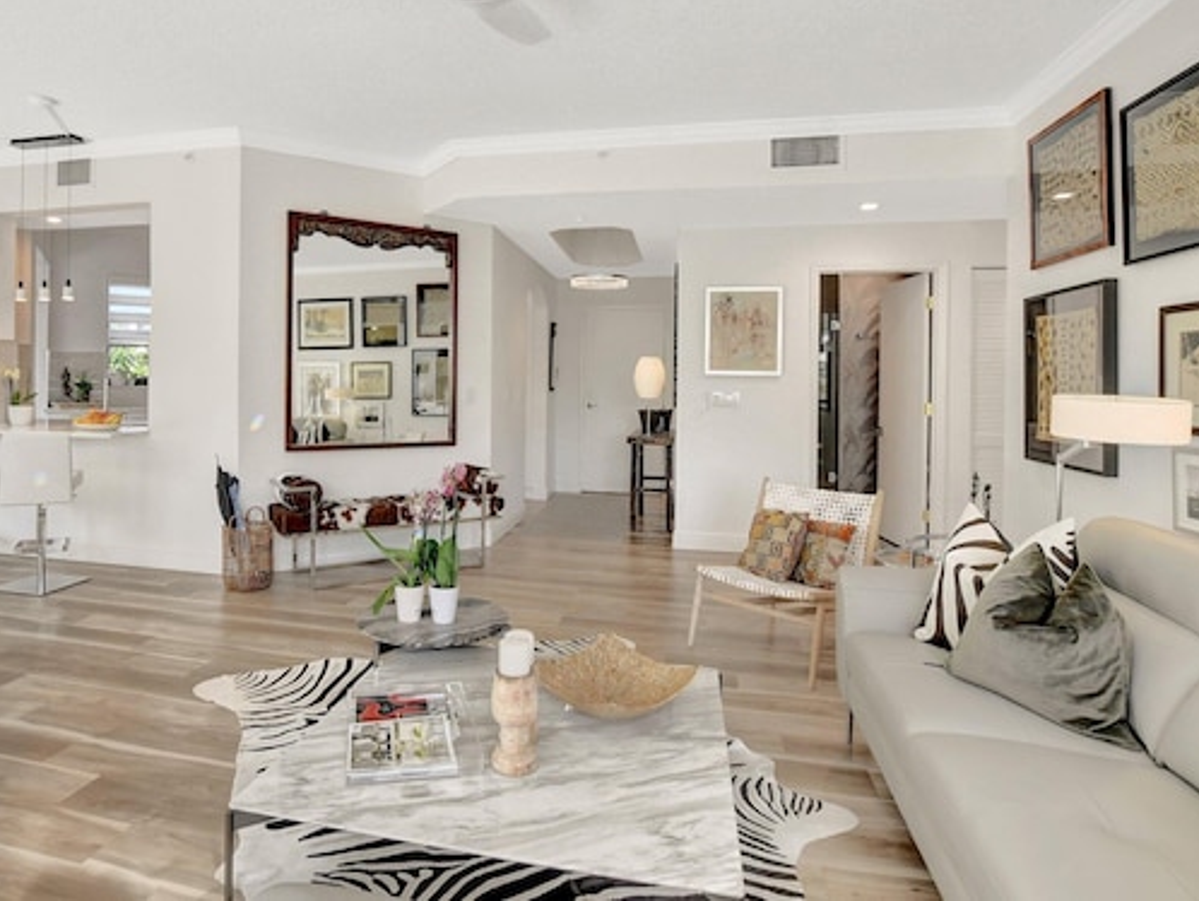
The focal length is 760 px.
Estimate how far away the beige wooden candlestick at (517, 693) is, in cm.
165.1
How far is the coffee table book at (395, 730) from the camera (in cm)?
180.7
